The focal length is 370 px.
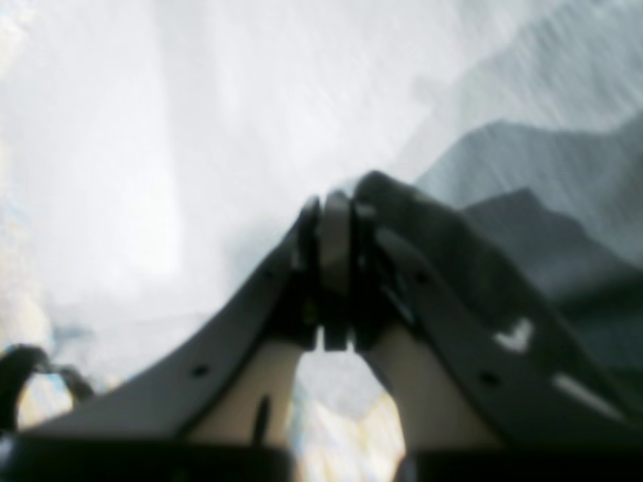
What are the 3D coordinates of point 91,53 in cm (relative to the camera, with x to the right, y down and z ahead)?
(-24.2, -19.8, 40.0)

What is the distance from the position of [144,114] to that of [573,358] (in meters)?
0.381

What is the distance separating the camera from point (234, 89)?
280 mm

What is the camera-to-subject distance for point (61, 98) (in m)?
0.451

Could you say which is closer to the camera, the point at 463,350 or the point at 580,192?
the point at 463,350

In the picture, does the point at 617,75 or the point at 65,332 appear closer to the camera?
the point at 617,75

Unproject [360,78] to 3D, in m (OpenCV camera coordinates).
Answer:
(0.023, -0.096, 0.217)

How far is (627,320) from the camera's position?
0.462 feet

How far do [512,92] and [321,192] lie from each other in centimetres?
12.2

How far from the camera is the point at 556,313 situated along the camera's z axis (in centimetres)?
15.3

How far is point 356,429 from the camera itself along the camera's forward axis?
242mm

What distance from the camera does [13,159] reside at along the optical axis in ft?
1.840

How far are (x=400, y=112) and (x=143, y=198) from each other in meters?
0.275

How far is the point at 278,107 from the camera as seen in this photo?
257 millimetres

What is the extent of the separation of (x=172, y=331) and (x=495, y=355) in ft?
1.168

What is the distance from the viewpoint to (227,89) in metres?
0.284

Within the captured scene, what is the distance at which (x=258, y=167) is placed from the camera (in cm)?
27.4

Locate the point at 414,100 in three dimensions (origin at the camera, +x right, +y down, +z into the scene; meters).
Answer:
(0.051, -0.077, 0.200)

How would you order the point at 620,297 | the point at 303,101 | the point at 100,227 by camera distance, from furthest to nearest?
the point at 100,227 → the point at 303,101 → the point at 620,297

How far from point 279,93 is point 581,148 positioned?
0.185 meters

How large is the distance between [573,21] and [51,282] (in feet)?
2.054

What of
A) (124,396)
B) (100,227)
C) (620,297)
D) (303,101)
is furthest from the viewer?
(100,227)
